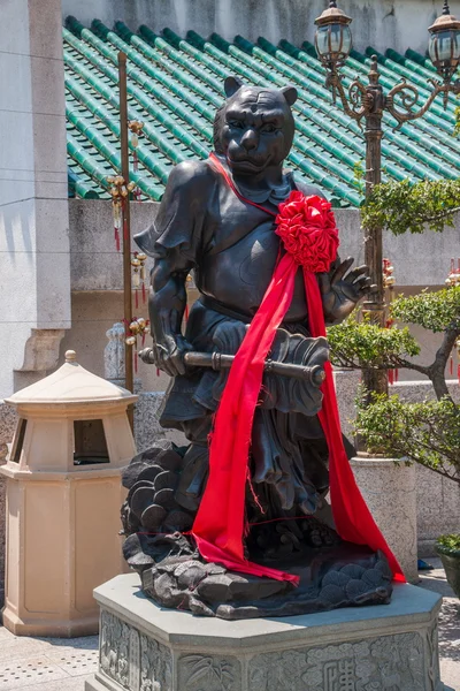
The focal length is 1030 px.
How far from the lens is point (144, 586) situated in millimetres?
5418

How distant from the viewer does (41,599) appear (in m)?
7.46

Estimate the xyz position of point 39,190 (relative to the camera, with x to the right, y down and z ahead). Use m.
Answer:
(-1.66, -1.35, 9.01)

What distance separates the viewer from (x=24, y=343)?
927 cm

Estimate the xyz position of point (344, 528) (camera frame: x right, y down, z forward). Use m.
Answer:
(0.63, 1.01, 5.71)

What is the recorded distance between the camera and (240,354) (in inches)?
204

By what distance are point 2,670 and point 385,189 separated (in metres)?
4.14

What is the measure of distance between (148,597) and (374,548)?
124 centimetres

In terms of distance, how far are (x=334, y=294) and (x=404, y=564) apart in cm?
378

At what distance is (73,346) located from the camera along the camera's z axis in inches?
410

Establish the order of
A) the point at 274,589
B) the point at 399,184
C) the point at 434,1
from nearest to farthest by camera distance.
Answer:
the point at 274,589 → the point at 399,184 → the point at 434,1

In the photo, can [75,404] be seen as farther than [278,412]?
Yes

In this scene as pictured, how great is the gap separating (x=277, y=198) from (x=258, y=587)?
6.75ft

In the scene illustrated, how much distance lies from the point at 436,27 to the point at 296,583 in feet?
16.2

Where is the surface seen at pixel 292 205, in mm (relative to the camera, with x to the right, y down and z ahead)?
(328, -730, 5398)

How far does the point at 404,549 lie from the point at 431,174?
4.98m

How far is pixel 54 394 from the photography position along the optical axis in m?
7.54

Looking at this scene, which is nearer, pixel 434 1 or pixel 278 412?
pixel 278 412

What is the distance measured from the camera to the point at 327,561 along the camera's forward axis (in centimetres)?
536

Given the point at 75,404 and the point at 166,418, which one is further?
the point at 75,404

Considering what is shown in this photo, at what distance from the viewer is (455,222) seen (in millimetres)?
11688

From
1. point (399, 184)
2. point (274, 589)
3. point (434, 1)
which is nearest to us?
point (274, 589)

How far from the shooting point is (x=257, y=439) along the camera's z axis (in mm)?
5324
